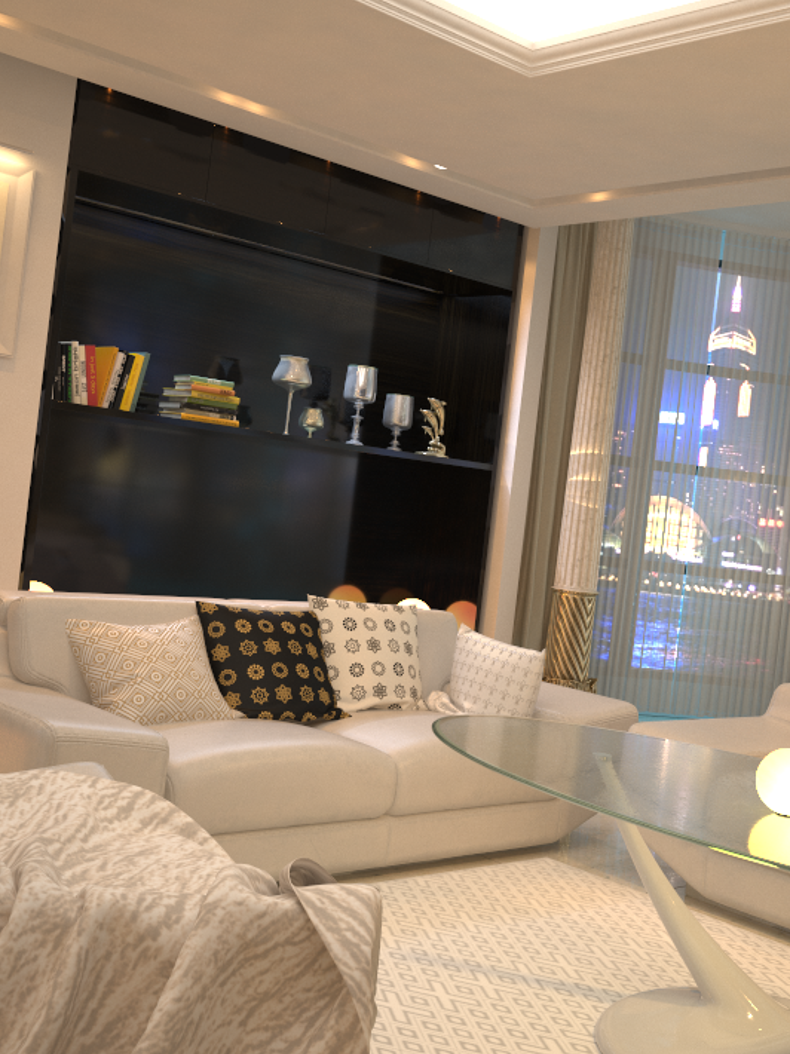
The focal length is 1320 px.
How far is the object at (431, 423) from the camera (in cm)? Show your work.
Edge pixels: (434, 397), (433, 456)
Physical size ≈ 29.7 cm
Size in the image = √((434 − 433)² + (456 − 397)²) = 59 px
Distance = focal length × physical size / size in the image = 1320 × 29.7 / 59 = 664.5 cm
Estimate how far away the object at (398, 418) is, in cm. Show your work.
Edge pixels: (400, 393), (394, 449)
Physical size ≈ 29.3 cm
Size in the image = √((400 − 394)² + (449 − 393)²) = 56 px
Distance = focal length × physical size / size in the image = 1320 × 29.3 / 56 = 690.6 cm
